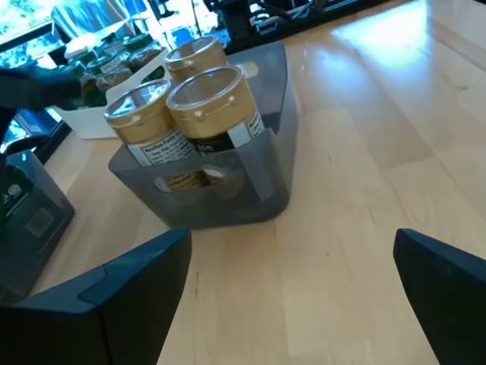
Vertical direction in the photo, the tan-lidded spice jar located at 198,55 to the translucent grey plastic bin located at 248,199: down.
In the image, the sideways direction away from the translucent grey plastic bin located at 248,199 for the gripper is right.
Side of the gripper the tan-lidded spice jar is on (as seen in the image): left
